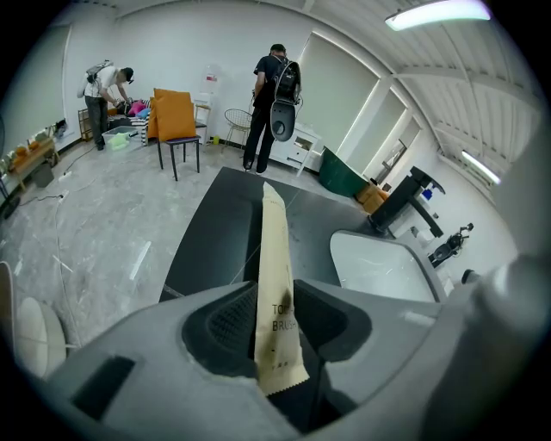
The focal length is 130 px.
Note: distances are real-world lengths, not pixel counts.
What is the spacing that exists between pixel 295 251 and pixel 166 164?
195.4 cm

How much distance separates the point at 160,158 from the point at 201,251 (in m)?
1.770

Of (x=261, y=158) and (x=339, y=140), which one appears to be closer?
(x=261, y=158)

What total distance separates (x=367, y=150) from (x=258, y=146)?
8.561 feet

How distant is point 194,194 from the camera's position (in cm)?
117.4

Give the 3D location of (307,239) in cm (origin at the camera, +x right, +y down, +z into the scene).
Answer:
(4.8, 3.3, 18.9)

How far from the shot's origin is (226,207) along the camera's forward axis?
17.1 cm

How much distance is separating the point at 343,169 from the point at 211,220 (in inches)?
96.45

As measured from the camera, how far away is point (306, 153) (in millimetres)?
2028

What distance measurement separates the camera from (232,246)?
0.137 m

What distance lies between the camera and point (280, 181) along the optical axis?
194.1 centimetres

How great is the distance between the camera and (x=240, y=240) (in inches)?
5.73

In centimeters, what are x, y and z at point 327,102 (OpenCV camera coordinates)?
(97.6, -217.3, 187.5)

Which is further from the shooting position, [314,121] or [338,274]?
[314,121]

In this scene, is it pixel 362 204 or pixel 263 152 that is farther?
pixel 362 204

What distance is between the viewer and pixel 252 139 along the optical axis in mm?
1461

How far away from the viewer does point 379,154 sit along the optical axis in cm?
262.5
